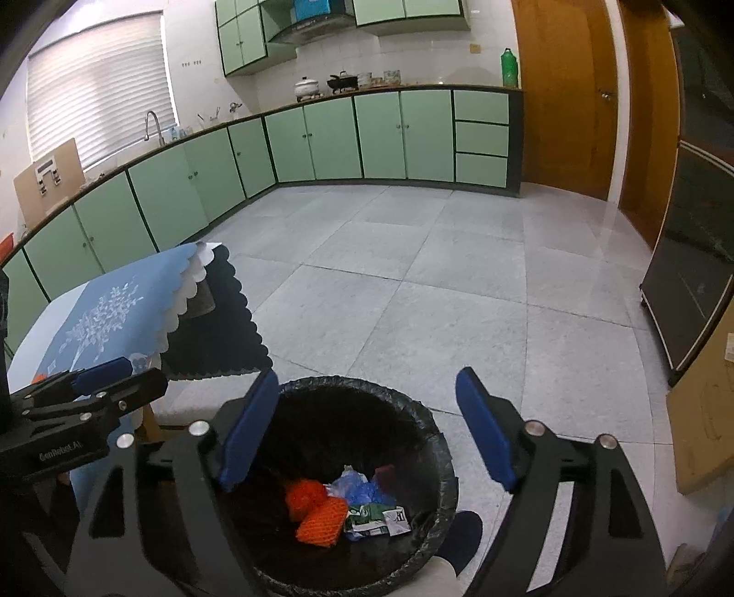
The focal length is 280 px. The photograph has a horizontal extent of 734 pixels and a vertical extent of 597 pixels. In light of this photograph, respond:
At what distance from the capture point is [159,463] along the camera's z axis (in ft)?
0.18

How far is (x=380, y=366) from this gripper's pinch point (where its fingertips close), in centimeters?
67.3

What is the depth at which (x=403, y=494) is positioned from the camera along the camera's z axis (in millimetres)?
399

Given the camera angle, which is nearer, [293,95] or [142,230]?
[142,230]

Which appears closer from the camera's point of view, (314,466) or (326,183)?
(314,466)

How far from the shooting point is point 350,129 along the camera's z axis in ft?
5.99

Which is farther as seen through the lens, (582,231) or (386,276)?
(582,231)

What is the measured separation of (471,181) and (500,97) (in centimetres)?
65.3

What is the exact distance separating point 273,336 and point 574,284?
3.897 feet

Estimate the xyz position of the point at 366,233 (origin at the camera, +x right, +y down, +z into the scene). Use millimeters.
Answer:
(-13, -350, 1426)

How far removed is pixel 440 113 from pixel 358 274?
1.28 meters

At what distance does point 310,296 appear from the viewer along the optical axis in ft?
3.53

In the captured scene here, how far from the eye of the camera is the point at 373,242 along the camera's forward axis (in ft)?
4.40

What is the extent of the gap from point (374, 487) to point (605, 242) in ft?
5.40

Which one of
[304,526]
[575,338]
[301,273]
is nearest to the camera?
[304,526]

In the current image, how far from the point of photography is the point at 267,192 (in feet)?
7.76

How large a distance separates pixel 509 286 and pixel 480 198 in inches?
37.56

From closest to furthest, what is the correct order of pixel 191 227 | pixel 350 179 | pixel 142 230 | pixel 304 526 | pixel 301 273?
pixel 304 526 → pixel 301 273 → pixel 142 230 → pixel 191 227 → pixel 350 179

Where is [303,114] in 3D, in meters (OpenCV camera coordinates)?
(-0.524, -1.508, 1.866)

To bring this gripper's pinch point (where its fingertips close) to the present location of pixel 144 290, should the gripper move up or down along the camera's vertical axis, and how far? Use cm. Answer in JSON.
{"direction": "up", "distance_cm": 5.1}

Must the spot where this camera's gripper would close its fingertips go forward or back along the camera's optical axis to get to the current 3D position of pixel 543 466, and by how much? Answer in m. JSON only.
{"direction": "back", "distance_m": 0.076}

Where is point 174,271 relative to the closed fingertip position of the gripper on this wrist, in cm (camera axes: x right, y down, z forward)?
(-28.2, -7.9, 20.4)

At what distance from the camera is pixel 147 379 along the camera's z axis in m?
0.12

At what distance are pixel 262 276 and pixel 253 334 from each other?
2.470ft

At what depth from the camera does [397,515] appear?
0.35m

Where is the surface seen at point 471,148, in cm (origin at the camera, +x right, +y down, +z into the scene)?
(67.8, -100.9, 157.3)

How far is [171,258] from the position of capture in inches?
14.02
